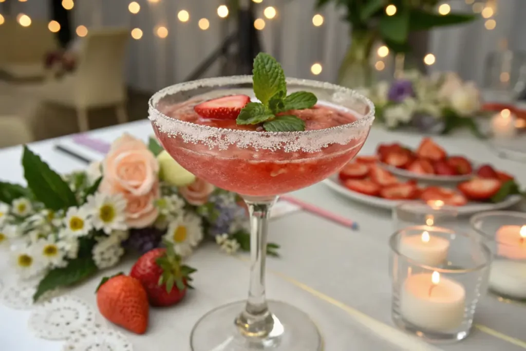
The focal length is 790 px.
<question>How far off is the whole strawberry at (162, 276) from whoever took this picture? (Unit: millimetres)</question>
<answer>Estimated at 477 mm.</answer>
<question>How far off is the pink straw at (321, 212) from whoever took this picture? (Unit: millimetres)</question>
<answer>Estimated at 605 mm.</answer>
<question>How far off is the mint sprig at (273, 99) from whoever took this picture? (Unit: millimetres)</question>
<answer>Estimated at 442 mm.</answer>
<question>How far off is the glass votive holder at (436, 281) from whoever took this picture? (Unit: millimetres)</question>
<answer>Estimated at 471 mm.</answer>
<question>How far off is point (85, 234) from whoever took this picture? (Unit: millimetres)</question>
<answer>Estimated at 501 mm.</answer>
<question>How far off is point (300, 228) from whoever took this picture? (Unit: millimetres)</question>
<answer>Estimated at 584 mm.</answer>
